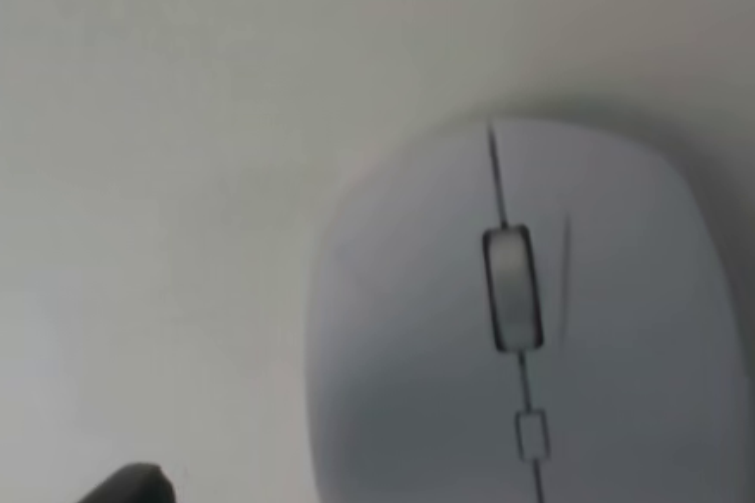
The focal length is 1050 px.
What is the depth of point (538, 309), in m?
0.14
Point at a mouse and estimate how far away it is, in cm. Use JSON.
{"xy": [531, 419], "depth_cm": 13.5}
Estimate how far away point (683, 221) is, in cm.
14.1
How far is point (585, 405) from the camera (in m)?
0.14
